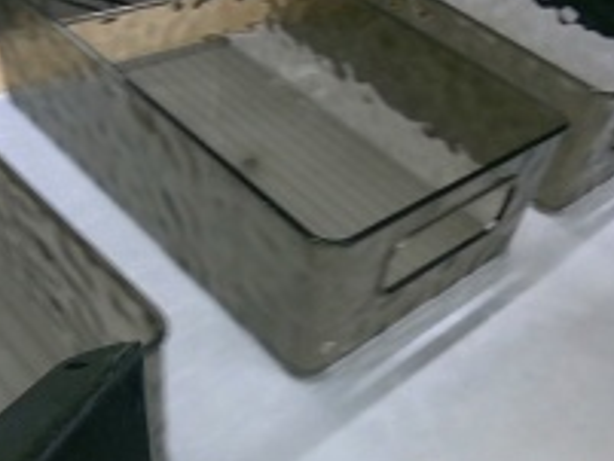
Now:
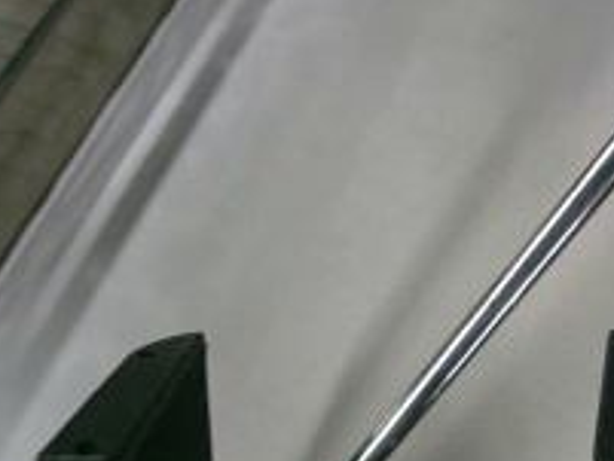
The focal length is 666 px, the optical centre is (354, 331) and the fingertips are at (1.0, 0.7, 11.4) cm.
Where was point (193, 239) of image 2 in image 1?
[452, 388]
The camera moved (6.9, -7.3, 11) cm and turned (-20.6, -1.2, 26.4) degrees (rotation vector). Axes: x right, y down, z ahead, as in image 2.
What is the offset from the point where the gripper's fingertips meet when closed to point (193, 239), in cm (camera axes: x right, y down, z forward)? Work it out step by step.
Same point in image 1: (452, 388)
Lens distortion: small
Corrected for the turn = (452, 388) rotated by (20.6, 1.2, -26.4) degrees = (430, 96)
Parallax in x = 430 − 193 = 237 px
Pixels from centre = 430 − 354 = 76 px
Depth = (focal length × move right − pixels from centre × move ahead) ÷ parallax = (666 × 6.9 − 76 × 11) ÷ 237 = (4595.4 − 836) ÷ 237 = 3759.4 ÷ 237 = 15.9 cm
Right of the camera = (x − centre x) × depth ÷ focal length = (193 − 354) × 15.9 ÷ 666 = -3.8 cm
Down from the camera = (y − centre y) × depth ÷ focal length = (239 − 331) × 15.9 ÷ 666 = -2.2 cm
Offset = (right, down, depth) − fingertips = (-3.8, -2.2, 15.9) − (1.0, 0.7, 11.4) = (-4.8, -2.9, 4.5) cm
Is that point where the fingertips would close? no
